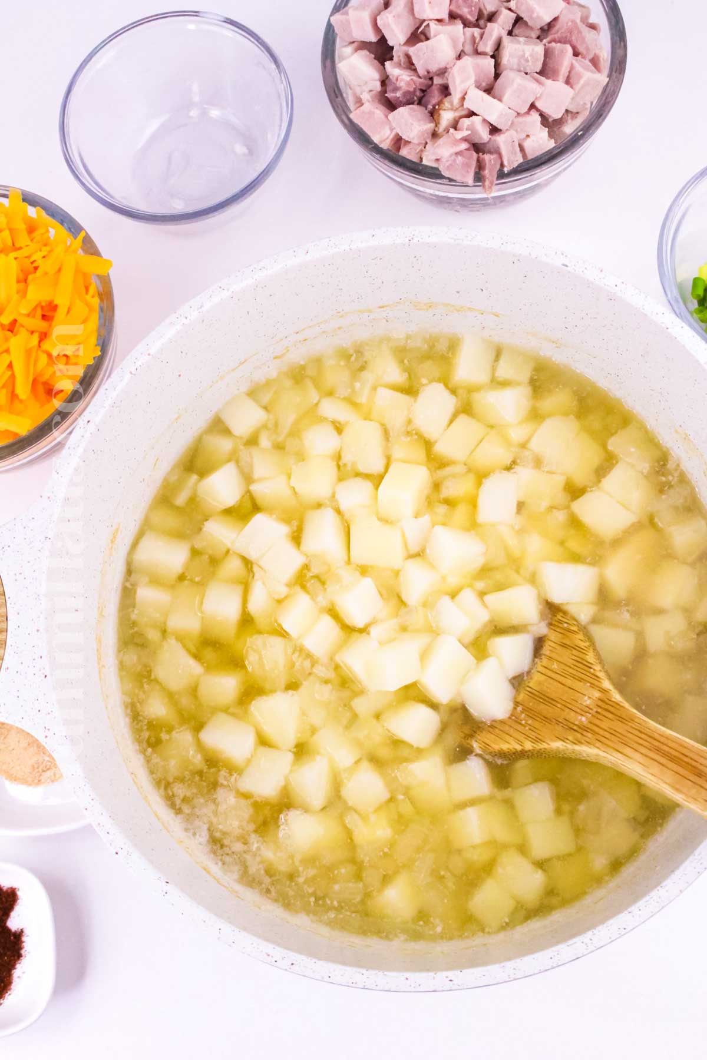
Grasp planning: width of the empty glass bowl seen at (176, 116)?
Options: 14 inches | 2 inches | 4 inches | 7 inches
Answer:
4 inches
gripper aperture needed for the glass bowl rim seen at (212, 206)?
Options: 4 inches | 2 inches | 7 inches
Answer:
4 inches
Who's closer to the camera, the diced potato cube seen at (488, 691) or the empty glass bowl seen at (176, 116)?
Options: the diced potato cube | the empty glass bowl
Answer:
the diced potato cube
